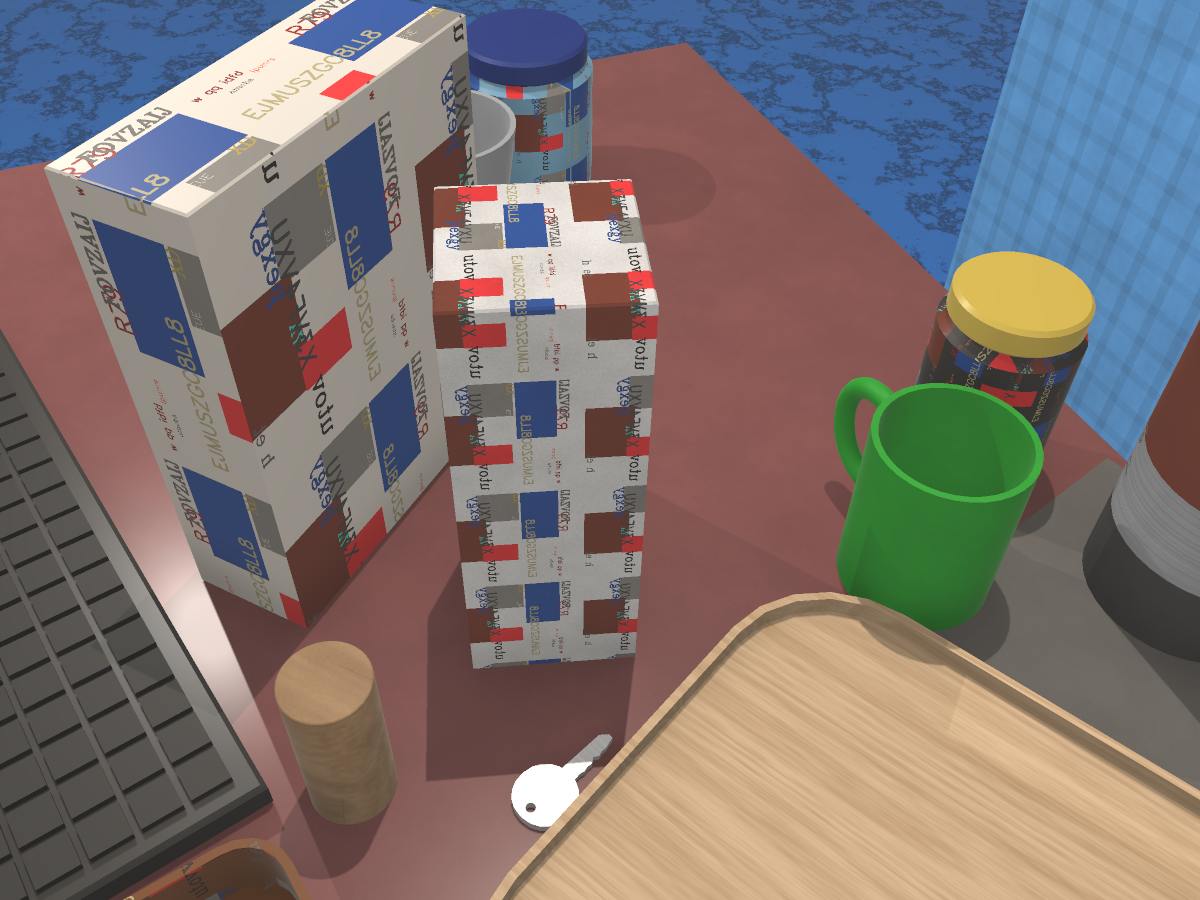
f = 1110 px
When you look at this photo, can you tell me which of the two, the jar at 538,89 or the box at 284,285, is positioned farther away from the camera that took it? Tell me briefly.
The jar is more distant.
Which object lies further away from the lens, the surface at 268,25 or the key at 553,786? Tell me briefly.
Probably the surface at 268,25.
depth of the surface at 578,169
Tell me briefly.
I'd estimate 71.3cm.
Which has the larger distance to the camera, the surface at 334,798 or the surface at 1156,303? Tell me briefly.
Looks like the surface at 1156,303.
If I drew a straight line from the jar at 538,89 to the mug at 921,526, how long would it be? Tell me briefly.
Roughly 36.4cm in a straight line.
Estimate how far from the lens the mug at 921,526 is. Tell me briefly.
I'd estimate 45.0cm.
What is the direct line distance between the key at 553,786 and the box at 284,285? Tell me briefly.
Close to 21.6cm.
